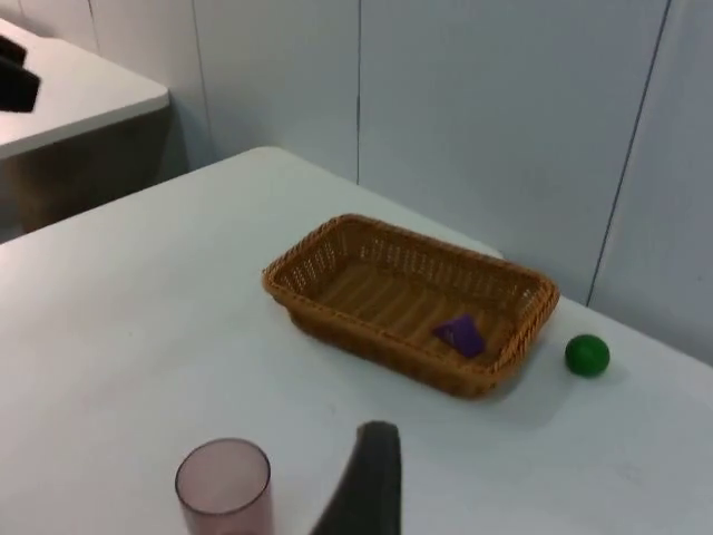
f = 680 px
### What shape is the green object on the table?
Round, like a ball

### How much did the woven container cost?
The photo doesn't show what it cost, so I can't tell.

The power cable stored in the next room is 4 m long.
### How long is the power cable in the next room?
4 m

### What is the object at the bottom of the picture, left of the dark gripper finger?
A pinkish translucent cup

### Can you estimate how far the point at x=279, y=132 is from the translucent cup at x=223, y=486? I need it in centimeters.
~77.0 cm.

